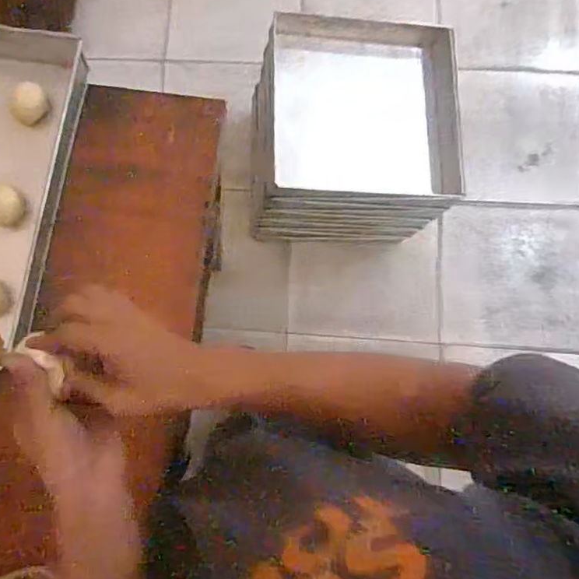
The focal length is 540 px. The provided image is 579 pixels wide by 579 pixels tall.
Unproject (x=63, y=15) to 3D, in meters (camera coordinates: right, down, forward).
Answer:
(-0.684, -0.831, 1.537)

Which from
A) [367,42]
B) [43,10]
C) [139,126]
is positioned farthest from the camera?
[43,10]

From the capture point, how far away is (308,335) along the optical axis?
1574mm

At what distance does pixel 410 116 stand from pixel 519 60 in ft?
2.300

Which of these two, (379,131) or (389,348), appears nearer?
(379,131)

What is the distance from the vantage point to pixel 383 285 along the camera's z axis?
1.555 m

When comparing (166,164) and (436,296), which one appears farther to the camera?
(436,296)

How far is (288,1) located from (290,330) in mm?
1064

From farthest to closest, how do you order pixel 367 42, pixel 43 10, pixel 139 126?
pixel 43 10 > pixel 367 42 > pixel 139 126

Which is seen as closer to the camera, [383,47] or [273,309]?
[383,47]

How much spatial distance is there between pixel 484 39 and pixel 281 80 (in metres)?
0.927

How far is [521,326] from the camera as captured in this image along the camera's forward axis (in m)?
1.633

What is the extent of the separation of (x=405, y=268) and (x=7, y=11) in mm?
1313

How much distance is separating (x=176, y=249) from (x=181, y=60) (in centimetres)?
113.2

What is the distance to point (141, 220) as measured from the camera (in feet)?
2.382

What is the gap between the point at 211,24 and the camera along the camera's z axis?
68.58 inches

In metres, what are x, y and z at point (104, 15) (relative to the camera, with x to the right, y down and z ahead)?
(-0.571, -0.844, 1.589)

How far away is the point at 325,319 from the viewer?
5.153 ft

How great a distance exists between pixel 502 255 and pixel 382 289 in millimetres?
356

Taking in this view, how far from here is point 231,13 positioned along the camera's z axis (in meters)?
1.767

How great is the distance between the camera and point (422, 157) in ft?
4.391

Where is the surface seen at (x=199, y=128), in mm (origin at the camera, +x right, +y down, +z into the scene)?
(-123, -214, 710)

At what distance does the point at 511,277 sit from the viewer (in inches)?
65.01
